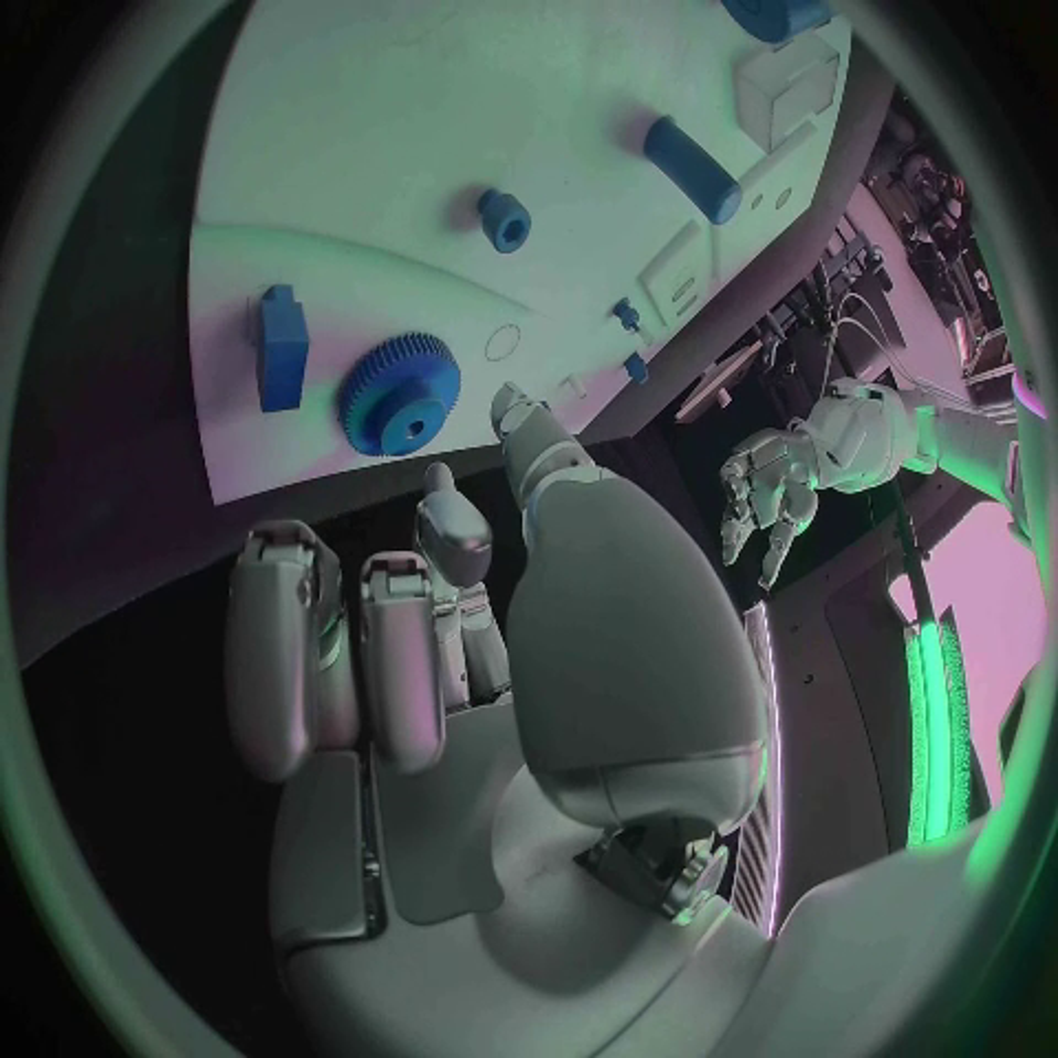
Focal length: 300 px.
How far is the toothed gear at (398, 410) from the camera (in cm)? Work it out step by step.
True size: about 4.6 cm
Edges: (398, 338), (398, 455)
Size in pixels = 455 - 338 = 117 px
Distance from the camera = focal length * true size / size in pixels = 300 * 4.6 / 117 = 11.8 cm
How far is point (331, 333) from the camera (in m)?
0.087
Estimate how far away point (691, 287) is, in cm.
19.7
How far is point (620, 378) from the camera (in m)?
0.320
